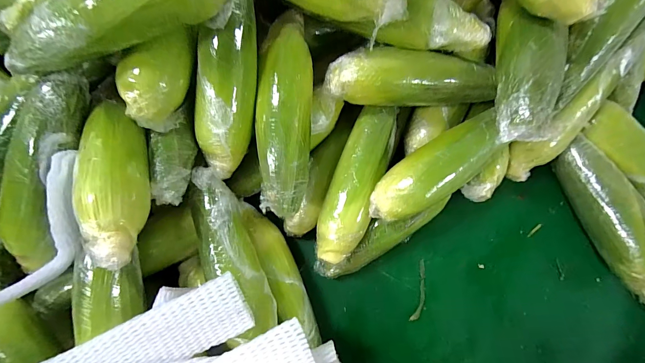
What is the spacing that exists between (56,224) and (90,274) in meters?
0.062

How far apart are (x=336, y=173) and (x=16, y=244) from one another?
13.97 inches

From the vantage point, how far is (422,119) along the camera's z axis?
43.7cm

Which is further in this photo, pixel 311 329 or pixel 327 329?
pixel 327 329

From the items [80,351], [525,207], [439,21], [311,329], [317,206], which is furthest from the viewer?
[525,207]

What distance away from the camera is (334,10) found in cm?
30.1

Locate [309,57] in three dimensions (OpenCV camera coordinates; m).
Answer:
(-0.015, -0.137, 0.357)

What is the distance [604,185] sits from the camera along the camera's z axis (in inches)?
16.93

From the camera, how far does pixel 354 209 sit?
37.6cm

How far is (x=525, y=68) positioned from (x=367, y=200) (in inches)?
8.37

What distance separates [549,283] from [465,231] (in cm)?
13.1

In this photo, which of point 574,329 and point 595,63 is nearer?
point 595,63

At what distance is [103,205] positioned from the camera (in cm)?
26.0

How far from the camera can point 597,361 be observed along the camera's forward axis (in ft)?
1.419

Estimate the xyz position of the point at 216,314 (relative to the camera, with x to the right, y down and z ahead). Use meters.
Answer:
(-0.102, 0.127, 0.306)

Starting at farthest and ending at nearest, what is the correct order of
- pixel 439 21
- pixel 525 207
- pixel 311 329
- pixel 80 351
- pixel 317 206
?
pixel 525 207 > pixel 317 206 > pixel 311 329 > pixel 439 21 > pixel 80 351

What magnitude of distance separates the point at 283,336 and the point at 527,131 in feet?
1.036

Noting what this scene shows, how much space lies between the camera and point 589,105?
407mm

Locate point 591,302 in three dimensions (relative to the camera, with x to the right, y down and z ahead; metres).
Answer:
(0.360, 0.162, 0.447)

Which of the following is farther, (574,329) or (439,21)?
(574,329)

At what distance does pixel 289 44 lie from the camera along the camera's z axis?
0.345 metres

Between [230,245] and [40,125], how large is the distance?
0.209 m

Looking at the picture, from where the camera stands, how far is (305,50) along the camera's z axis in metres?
0.352
